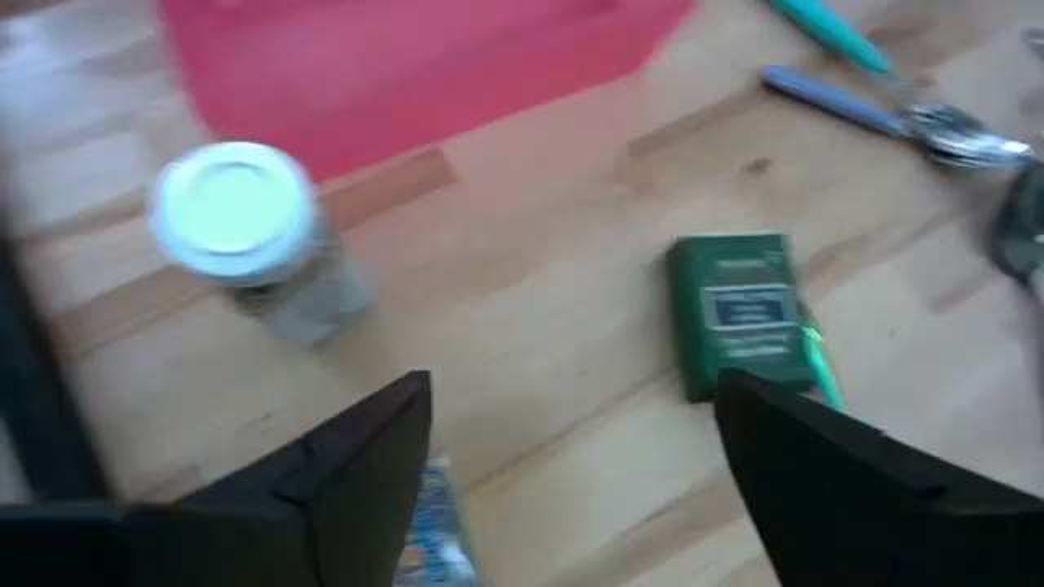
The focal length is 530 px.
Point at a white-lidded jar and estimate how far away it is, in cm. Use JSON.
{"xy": [245, 230], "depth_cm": 15.6}
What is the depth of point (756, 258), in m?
0.263
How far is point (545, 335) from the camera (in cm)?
26.9
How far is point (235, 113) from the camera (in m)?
0.277
